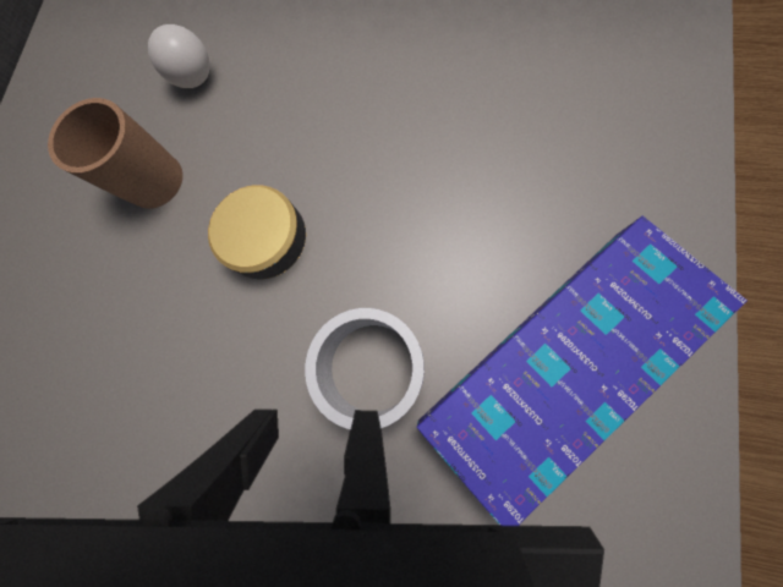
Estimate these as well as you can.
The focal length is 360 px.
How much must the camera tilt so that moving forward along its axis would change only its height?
13 degrees
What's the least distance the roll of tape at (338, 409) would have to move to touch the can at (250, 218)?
0.078 m
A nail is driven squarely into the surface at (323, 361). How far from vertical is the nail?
90 degrees
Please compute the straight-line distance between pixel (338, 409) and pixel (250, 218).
0.187 m
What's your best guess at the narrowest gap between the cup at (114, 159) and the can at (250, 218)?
0.073 m
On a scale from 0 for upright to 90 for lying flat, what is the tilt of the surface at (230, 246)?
90 degrees
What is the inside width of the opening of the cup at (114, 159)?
0.063 m
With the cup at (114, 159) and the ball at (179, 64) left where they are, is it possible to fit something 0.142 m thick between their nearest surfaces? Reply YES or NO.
NO
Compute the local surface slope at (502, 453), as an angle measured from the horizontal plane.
0 degrees
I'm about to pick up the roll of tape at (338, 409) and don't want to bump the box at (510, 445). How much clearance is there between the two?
0.013 m
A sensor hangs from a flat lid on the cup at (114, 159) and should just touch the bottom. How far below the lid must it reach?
0.076 m
